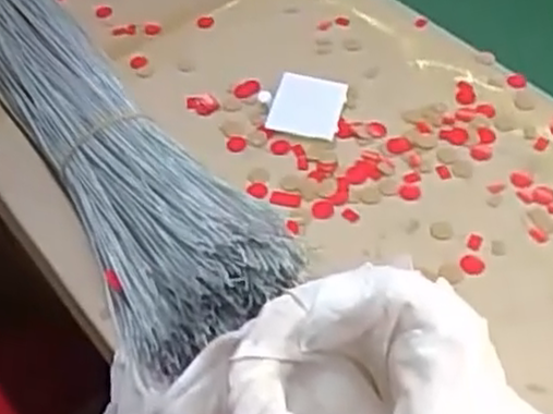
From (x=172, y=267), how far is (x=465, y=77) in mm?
274

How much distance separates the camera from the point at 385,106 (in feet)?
1.862

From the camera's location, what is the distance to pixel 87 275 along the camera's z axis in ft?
1.845

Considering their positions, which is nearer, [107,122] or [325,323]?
[325,323]

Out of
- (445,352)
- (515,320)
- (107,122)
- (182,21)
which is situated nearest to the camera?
(445,352)

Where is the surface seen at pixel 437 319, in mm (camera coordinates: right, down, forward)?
(74, 52, 376)

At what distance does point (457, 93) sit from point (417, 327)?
0.244m

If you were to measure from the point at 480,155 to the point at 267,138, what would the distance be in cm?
14.2

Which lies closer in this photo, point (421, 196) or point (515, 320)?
point (515, 320)

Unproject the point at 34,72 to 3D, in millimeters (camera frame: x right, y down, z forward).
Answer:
(-166, -92, 551)

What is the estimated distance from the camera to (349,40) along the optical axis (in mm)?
623

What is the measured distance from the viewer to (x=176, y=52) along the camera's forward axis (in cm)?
62.7

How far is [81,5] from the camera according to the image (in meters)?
0.678

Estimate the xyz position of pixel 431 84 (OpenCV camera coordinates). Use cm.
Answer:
(11.2, -8.9, 58.5)

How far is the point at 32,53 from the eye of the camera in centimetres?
56.6

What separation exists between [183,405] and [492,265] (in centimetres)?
19.7

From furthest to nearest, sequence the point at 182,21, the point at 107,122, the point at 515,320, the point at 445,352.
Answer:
1. the point at 182,21
2. the point at 107,122
3. the point at 515,320
4. the point at 445,352

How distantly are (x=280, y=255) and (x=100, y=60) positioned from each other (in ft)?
0.677

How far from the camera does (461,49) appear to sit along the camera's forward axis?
2.005 ft

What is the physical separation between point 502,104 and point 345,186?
0.442ft

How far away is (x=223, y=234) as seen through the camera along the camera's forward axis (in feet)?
1.439

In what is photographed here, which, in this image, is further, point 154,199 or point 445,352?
point 154,199

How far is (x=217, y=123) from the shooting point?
1.864 ft
